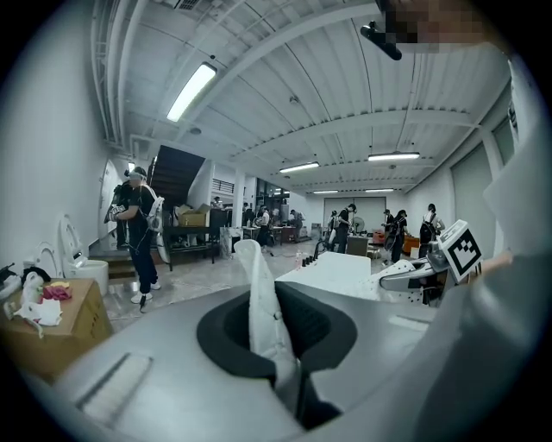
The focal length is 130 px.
**Question:** distance camera pixel (342, 258)
Answer in cm.
**Answer:** 180 cm or so.

**Question:** distance camera pixel (199, 290)
Answer in cm.
**Answer:** 165 cm or so.

**Question:** distance camera pixel (240, 178)
Answer in cm.
**Answer:** 400 cm or so.

**Question:** distance camera pixel (210, 242)
Answer in cm.
**Answer:** 334 cm or so.

**Question:** distance camera pixel (159, 186)
Answer in cm.
**Answer:** 326 cm or so.

**Question:** distance camera pixel (297, 110)
Answer in cm.
**Answer:** 182 cm or so.

**Question:** Pixel (210, 268) — depth in cm?
**Answer:** Its depth is about 252 cm.

**Question:** Measure how far pixel (342, 258) and pixel (297, 110) are from each other. Answer in cm.
**Answer:** That's roughly 255 cm.

